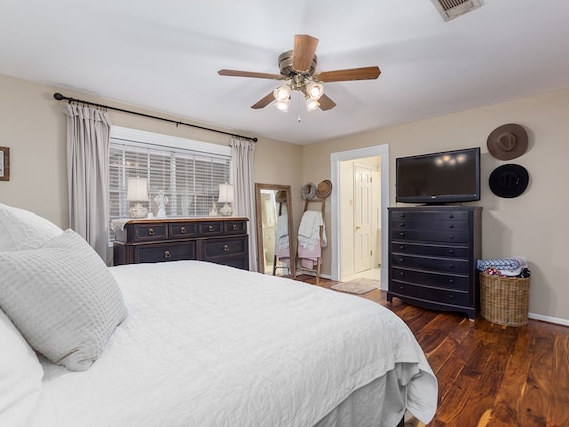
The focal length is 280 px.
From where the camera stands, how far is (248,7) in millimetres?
1717

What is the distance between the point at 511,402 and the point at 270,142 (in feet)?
13.7

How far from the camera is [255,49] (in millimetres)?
2153

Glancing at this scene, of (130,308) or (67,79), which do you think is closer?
(130,308)

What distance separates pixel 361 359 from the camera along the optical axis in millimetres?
1040

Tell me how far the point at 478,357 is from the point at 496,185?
1963 mm

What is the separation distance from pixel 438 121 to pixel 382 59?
188 centimetres

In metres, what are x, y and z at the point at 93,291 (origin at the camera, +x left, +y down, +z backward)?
(0.62, 0.25, -0.93)

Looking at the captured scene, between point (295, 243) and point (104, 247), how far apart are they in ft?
9.87

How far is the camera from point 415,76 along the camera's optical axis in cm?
254

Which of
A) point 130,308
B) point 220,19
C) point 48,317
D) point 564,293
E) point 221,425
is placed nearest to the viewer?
point 221,425

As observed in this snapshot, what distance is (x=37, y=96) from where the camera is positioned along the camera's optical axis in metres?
2.73

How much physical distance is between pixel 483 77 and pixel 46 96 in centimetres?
414

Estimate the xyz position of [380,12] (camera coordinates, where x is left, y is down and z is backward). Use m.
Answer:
(-0.59, -1.24, -1.73)

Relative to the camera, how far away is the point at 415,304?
3.39 m

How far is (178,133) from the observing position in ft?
12.1

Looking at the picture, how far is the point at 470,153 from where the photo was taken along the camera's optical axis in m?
3.14

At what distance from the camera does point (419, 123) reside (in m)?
3.83

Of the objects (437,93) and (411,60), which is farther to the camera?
(437,93)

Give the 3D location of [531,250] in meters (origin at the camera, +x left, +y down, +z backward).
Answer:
(-2.71, 0.40, -3.02)

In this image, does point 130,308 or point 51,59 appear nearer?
point 130,308

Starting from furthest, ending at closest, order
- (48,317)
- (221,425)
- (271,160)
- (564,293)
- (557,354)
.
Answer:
(271,160) > (564,293) > (557,354) > (48,317) > (221,425)

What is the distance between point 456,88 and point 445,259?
1.80 m
